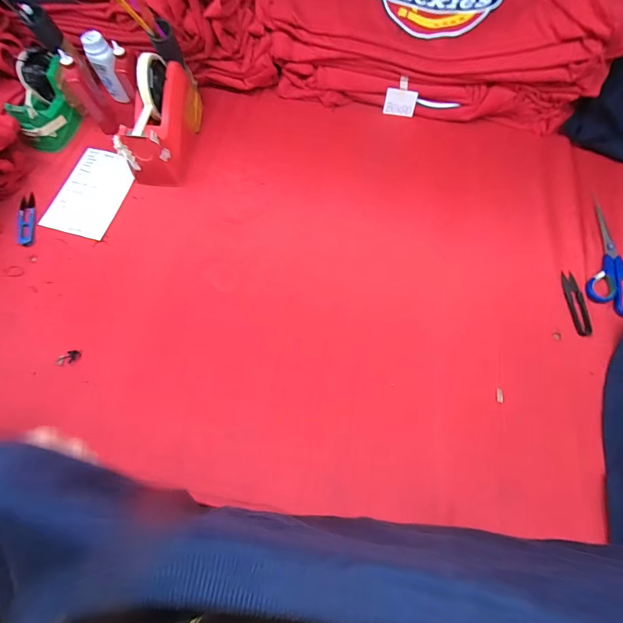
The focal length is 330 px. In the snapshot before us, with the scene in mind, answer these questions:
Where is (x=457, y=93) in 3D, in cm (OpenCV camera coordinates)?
(25.2, -37.8, 57.0)

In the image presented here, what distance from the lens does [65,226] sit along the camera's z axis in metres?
0.528

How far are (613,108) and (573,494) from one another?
1.952 feet

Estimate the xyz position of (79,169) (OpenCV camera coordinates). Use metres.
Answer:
(-0.398, -0.243, 0.564)

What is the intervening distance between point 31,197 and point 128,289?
0.830 ft

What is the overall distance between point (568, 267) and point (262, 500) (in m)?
0.548

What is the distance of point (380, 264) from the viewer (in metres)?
0.538

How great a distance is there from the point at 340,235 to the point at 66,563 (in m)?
0.505

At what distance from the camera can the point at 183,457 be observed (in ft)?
1.373

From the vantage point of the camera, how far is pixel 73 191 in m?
0.554

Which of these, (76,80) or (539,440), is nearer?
(539,440)

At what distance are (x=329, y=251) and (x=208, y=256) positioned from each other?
0.192m

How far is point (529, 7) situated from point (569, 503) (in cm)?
68.7

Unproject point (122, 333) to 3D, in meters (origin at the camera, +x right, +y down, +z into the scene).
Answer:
(-0.270, 0.031, 0.470)

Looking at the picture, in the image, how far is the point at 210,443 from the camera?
1.409 feet

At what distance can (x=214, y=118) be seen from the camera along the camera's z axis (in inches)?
24.15

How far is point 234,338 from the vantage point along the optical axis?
18.87 inches

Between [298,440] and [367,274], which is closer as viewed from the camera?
[298,440]

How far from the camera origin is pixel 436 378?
1.495 feet

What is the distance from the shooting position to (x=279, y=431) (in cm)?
43.6

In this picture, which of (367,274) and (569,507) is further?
(367,274)
